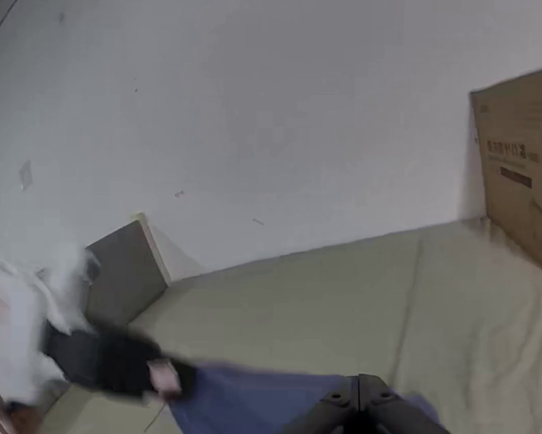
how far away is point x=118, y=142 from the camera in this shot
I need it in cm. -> 136.1 centimeters
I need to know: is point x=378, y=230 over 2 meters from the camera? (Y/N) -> N
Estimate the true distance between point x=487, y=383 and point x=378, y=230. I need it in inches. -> 32.4 inches
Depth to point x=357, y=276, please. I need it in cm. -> 81.2 centimeters
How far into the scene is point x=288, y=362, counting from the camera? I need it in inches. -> 21.7 inches
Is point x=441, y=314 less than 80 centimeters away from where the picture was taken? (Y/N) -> Y
